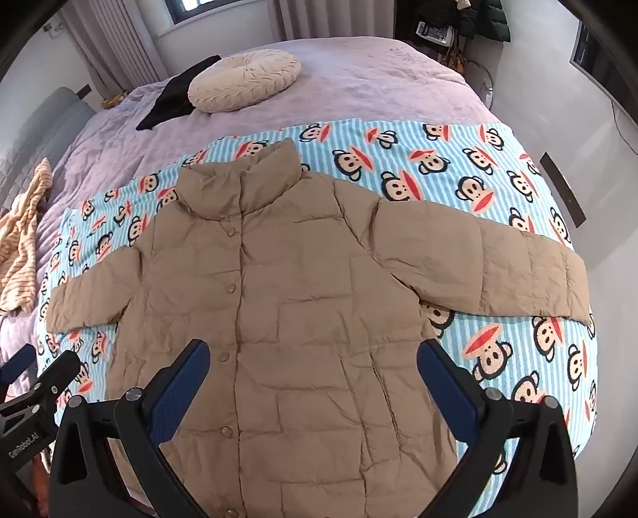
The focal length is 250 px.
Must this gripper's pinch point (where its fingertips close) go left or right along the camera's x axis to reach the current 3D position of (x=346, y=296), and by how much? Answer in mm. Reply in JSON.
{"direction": "right", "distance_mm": 43}

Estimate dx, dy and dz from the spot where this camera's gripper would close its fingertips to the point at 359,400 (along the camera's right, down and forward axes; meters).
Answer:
(0.054, 0.114, 0.128)

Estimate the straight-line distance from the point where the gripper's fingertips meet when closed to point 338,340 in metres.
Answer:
0.17

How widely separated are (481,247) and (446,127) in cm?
33.0

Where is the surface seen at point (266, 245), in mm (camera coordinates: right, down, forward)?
(-70, -41, 370)

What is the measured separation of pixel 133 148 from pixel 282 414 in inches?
37.39

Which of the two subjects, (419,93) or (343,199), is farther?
(419,93)

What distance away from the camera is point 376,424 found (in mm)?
241

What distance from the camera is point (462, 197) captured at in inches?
14.46

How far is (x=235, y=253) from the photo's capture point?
1.227ft

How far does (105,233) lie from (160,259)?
0.947 feet

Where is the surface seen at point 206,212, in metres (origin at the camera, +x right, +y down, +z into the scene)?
(-0.185, -0.103, 0.390)

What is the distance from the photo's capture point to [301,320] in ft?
1.03

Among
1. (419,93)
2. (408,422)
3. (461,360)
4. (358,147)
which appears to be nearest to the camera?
(408,422)

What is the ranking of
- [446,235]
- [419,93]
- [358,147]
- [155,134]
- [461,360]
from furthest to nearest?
1. [155,134]
2. [419,93]
3. [358,147]
4. [446,235]
5. [461,360]

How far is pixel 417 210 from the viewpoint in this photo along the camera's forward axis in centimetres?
35.3

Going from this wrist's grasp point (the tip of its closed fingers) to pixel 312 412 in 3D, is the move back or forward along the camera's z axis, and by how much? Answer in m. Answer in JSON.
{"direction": "forward", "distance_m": 0.127}

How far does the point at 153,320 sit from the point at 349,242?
0.34 metres

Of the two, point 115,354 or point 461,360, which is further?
point 115,354

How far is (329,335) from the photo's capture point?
0.30 metres

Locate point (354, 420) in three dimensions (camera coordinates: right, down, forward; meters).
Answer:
(0.049, 0.174, 0.247)

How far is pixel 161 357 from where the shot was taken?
30.9 cm

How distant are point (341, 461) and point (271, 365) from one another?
0.15 meters

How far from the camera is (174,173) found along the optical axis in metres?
0.49

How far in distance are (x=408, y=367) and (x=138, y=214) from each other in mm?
629

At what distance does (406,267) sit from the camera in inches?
12.54

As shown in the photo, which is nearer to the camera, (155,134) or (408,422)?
(408,422)
